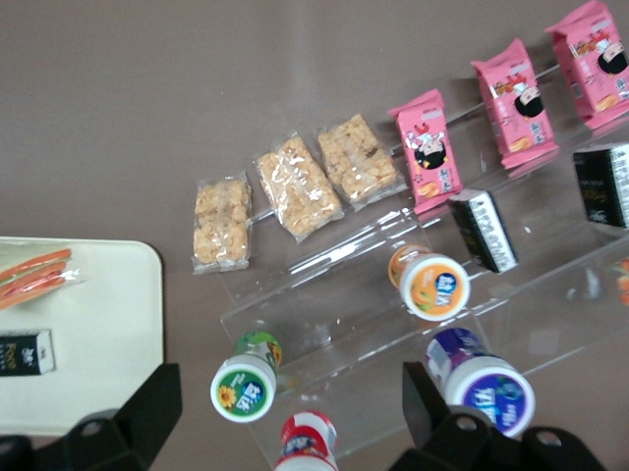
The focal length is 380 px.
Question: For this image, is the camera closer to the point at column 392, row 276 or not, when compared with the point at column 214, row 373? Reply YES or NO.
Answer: YES

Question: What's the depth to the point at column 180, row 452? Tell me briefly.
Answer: 515 mm, roughly.

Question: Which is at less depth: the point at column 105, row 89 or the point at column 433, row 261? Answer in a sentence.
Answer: The point at column 433, row 261 is nearer the lens.

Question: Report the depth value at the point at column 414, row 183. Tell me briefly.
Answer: Depth: 406 mm.

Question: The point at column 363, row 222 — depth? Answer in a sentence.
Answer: I'd say 476 mm.

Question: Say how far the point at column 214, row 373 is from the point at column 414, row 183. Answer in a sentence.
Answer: It's about 353 mm.

